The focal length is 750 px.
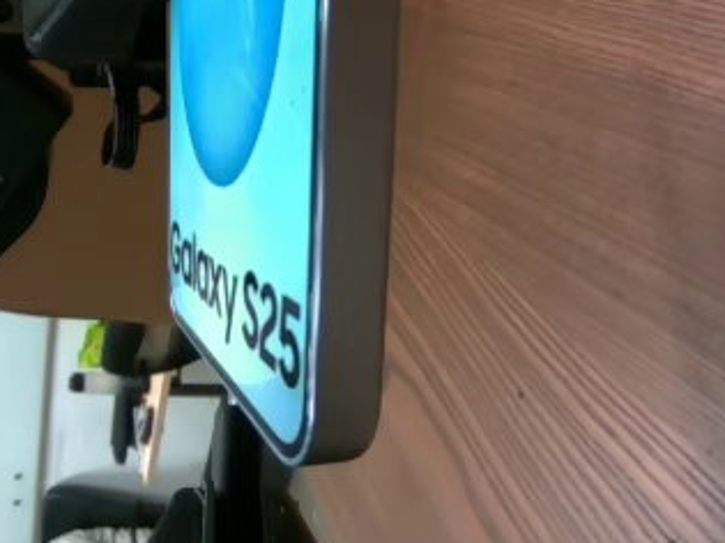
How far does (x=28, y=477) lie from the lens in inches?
99.18

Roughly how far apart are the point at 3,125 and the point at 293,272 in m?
0.178

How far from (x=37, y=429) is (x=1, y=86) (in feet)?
8.345

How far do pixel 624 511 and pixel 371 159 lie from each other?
0.306 metres

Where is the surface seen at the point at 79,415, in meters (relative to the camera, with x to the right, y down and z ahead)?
(-0.979, 0.501, 2.479)

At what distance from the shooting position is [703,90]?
31.0 centimetres

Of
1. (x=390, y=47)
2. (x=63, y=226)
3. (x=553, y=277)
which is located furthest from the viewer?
(x=63, y=226)

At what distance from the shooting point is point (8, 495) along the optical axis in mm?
2522

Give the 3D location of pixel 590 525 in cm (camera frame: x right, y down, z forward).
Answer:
(9.7, 11.1, 35.0)

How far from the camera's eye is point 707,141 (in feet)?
1.004

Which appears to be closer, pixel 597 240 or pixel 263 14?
pixel 263 14

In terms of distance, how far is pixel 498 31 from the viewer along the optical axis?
43.8 cm

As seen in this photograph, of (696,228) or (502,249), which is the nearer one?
(696,228)

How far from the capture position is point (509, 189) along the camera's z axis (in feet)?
1.378

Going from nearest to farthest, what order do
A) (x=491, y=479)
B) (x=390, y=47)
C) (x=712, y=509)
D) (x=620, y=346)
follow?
(x=390, y=47) → (x=712, y=509) → (x=620, y=346) → (x=491, y=479)

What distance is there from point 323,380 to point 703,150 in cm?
27.9

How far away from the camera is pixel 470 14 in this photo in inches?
18.45

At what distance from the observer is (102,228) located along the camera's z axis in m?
0.722

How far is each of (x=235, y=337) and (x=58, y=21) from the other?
3.09 inches

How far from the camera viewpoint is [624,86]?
34.6cm

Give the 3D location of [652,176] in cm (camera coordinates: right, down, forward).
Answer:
(11.7, -4.0, 32.9)

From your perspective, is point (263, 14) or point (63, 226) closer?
point (263, 14)

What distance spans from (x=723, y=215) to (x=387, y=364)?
28.5cm
